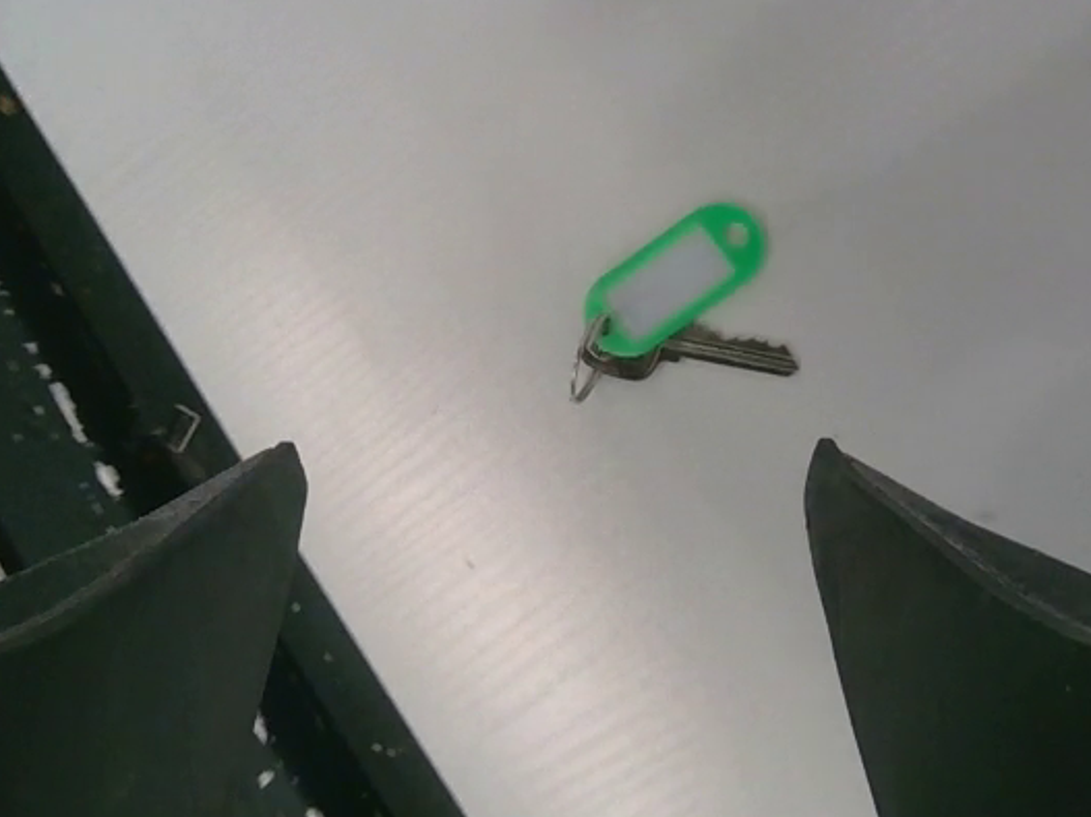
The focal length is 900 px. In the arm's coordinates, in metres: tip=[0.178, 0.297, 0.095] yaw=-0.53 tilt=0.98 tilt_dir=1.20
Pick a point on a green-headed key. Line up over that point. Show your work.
Green-headed key: at (675, 300)
Spot straight below the gripper: (624, 454)
Error right in the image ≈ 0.013 m
Error up in the image ≈ 0.039 m
Image right, in the arm's axes = (cos(yaw), sin(yaw)) = (cos(-0.53), sin(-0.53)) = (0.863, -0.506)
Image up, in the arm's axes = (-sin(yaw), cos(yaw)) = (0.506, 0.863)
Move = error right × image right + error up × image up = 0.013 × (0.863, -0.506) + 0.039 × (0.506, 0.863) = (0.031, 0.027) m
Goal = tip + move = (0.178, 0.297) + (0.031, 0.027) = (0.209, 0.324) m
Length of the move = √(0.031² + 0.027²) = 0.041 m
Lined up to begin with (within 0.02 m)? 0.041 ≥ 0.02, so no
